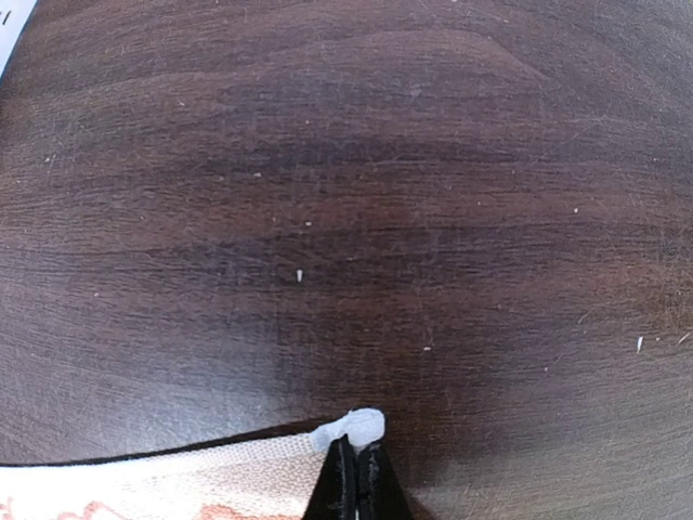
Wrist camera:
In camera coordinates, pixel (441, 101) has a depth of 8.8 cm.
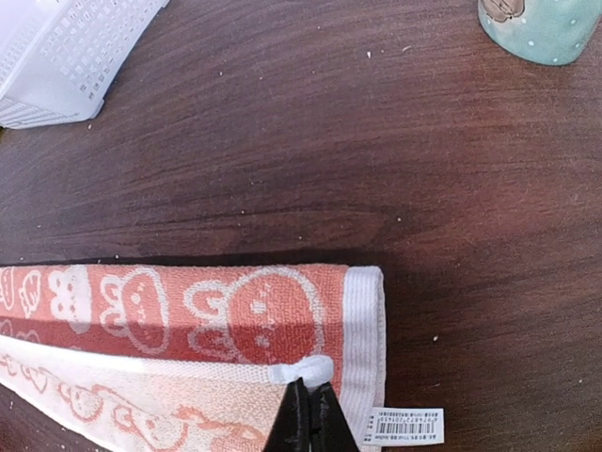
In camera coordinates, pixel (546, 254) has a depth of 11.4 cm.
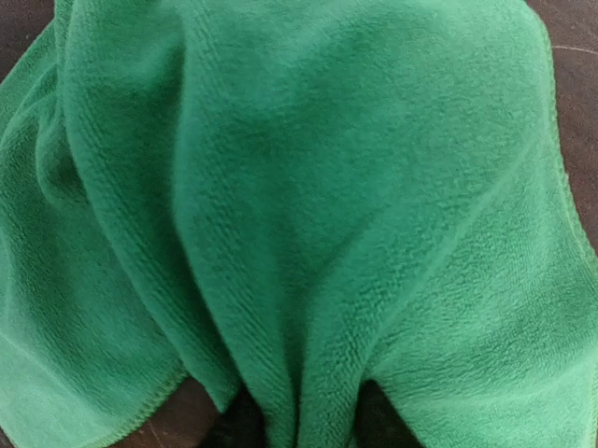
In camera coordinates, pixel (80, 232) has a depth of 8.0 cm.
